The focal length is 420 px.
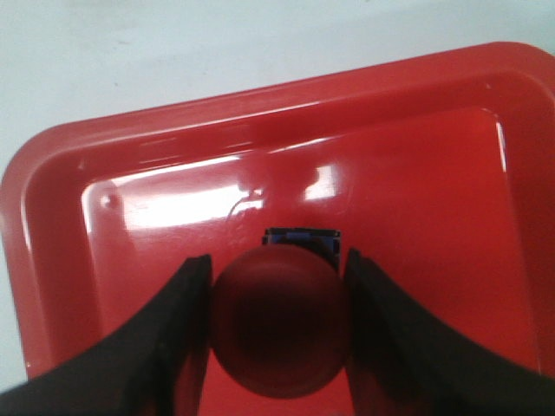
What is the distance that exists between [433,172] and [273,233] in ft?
0.349

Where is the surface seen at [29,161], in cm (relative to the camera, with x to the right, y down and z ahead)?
(-11.0, -1.2, 18.9)

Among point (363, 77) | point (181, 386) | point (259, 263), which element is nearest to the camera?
point (181, 386)

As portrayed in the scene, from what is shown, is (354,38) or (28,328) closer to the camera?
(28,328)

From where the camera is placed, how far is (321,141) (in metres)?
0.216

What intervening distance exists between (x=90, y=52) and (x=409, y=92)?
0.160 m

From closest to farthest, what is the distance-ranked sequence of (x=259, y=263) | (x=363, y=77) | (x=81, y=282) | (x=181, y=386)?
(x=181, y=386) < (x=259, y=263) < (x=363, y=77) < (x=81, y=282)

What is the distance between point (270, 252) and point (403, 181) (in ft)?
0.422

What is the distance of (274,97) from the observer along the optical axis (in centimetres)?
18.8

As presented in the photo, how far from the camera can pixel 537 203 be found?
0.676 ft

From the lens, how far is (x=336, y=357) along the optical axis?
0.340 feet

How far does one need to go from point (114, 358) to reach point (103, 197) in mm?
161

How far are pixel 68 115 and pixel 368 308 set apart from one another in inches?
7.45

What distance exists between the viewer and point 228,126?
7.59 inches

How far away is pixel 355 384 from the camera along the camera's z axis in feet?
0.349

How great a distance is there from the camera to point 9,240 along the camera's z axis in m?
0.190

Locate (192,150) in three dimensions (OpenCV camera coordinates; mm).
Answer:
(-42, -19, 207)

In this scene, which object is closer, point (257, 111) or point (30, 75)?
point (257, 111)

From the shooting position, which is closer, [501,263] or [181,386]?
[181,386]

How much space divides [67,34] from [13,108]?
4.7 cm

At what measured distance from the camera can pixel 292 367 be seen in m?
0.103

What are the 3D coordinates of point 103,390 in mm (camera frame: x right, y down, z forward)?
(-25, 28, 61)

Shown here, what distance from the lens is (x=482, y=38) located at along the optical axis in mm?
215
